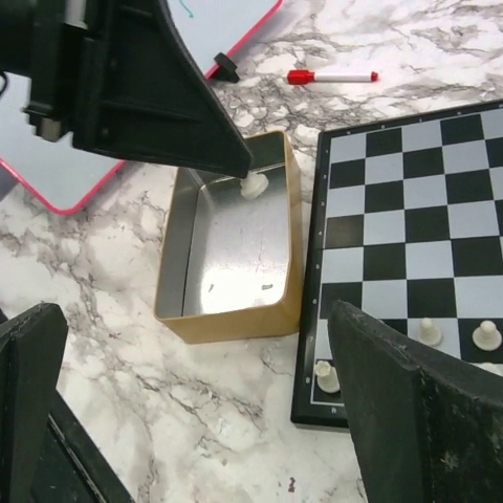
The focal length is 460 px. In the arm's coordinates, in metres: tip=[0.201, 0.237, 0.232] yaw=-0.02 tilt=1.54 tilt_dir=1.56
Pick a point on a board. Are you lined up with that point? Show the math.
Board: pixel (481, 217)
Spot straight below the gripper: (335, 463)
Offset right in the image ≈ 0.141 m
Offset up in the image ≈ 0.151 m
Image right, in the arm's axes = (cos(yaw), sin(yaw)) = (cos(-0.02), sin(-0.02)) = (1.000, -0.020)
Image up, in the arm's axes = (-sin(yaw), cos(yaw)) = (0.020, 1.000)
Move = offset right * image right + offset up * image up = 0.141 * (1.000, -0.020) + 0.151 * (0.020, 1.000) = (0.144, 0.148) m
Target = tip + move = (0.201, 0.237) + (0.144, 0.148) = (0.345, 0.385) m
Distance to move = sqrt(0.144^2 + 0.148^2) = 0.206 m
Lined up (within 0.02 m)? 0.206 >= 0.02, so no
